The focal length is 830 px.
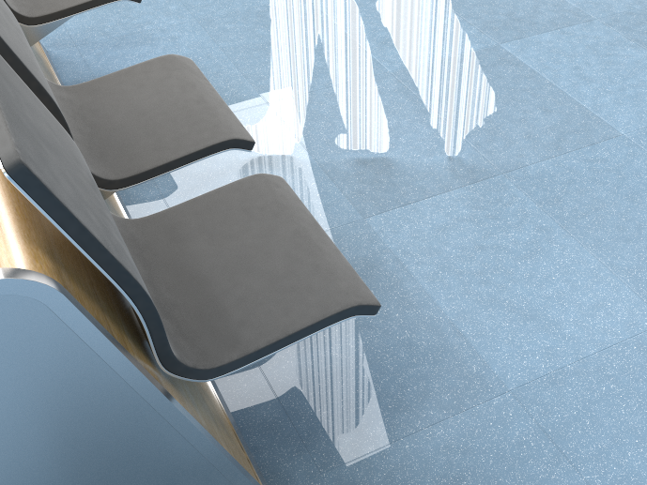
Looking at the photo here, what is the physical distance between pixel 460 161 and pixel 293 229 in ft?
3.44

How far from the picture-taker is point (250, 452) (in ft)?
5.95

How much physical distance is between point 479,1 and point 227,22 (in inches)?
42.4

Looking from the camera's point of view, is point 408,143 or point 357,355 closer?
point 357,355

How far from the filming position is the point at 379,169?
8.65 ft

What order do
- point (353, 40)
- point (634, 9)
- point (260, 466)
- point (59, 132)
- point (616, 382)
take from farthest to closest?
1. point (634, 9)
2. point (353, 40)
3. point (616, 382)
4. point (260, 466)
5. point (59, 132)

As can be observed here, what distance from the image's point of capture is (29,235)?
1228mm

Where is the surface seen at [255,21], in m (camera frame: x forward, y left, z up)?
(3.47, 0.28, 0.91)

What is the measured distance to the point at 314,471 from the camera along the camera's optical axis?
1.78m

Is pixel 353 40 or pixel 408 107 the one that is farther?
pixel 408 107

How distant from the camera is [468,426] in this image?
1.86 m

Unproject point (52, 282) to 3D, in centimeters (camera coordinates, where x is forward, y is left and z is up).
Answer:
(116, 37, -6)

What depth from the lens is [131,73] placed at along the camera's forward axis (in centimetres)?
232

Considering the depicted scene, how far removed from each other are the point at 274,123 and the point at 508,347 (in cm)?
107

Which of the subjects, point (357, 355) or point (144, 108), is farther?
point (144, 108)

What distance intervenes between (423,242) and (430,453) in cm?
72

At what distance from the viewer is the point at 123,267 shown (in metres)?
1.29

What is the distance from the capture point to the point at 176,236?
180 centimetres

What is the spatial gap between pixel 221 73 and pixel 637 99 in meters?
1.52

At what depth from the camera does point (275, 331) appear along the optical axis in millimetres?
1560

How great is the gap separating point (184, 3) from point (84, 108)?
1.55 m

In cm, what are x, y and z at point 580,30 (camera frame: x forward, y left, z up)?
(335, -105, 86)

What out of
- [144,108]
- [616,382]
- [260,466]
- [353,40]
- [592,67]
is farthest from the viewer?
[592,67]
